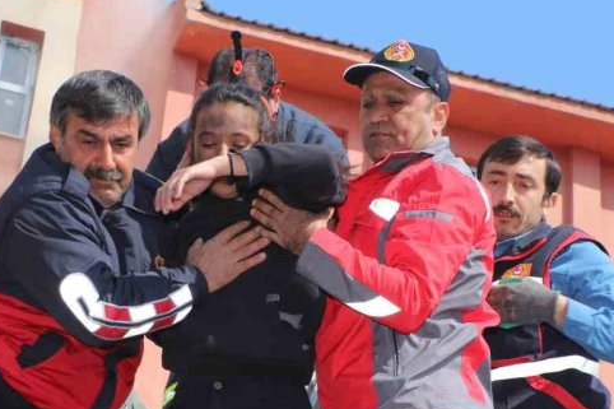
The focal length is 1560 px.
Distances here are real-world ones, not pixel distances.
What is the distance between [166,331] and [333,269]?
0.61 m

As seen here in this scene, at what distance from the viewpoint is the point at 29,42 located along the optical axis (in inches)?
768

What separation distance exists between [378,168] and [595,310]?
3.44ft

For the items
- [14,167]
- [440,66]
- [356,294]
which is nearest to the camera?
[356,294]

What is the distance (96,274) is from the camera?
4263 mm

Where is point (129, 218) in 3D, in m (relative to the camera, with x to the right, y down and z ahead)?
(-0.54, 0.04, 4.71)

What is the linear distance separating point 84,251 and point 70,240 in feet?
0.21

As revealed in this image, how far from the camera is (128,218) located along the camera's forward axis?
4.70 meters

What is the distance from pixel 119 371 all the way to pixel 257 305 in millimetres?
501

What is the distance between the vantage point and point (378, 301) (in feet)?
13.3

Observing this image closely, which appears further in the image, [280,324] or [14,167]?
[14,167]

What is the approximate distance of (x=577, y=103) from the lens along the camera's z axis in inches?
777

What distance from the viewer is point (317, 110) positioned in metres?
19.6

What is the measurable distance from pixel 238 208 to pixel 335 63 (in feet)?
46.9

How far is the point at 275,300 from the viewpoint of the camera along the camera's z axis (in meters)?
4.41

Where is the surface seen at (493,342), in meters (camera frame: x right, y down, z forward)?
(0.61, 0.45, 5.08)

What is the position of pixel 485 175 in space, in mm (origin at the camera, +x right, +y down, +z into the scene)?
(624, -101, 5496)

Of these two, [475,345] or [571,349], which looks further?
[571,349]

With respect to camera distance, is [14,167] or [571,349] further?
[14,167]

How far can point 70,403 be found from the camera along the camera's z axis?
4.37 meters

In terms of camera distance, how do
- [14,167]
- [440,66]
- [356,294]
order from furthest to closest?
[14,167]
[440,66]
[356,294]

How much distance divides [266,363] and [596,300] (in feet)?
4.75

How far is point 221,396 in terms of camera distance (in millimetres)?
4214
